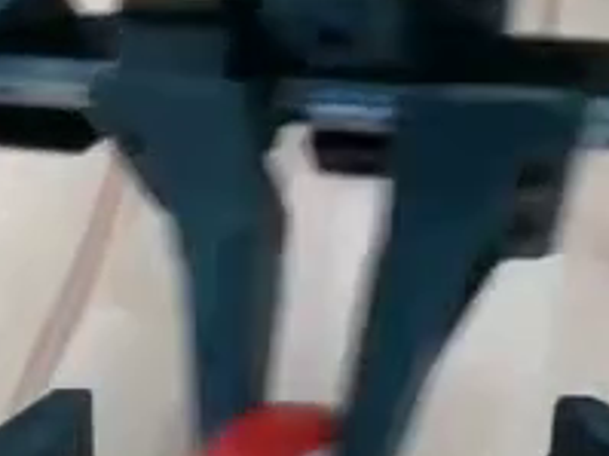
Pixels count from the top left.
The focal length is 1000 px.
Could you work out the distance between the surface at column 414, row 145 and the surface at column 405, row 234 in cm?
1.4

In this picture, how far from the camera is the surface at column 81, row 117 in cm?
22.1

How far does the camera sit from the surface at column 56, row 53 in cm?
19.3

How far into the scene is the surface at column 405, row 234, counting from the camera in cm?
16.4

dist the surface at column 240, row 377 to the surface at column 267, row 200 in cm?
3.1

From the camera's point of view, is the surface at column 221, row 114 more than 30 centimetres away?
no

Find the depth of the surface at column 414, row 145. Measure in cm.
16.3

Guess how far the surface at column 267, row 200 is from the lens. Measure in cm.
16.9

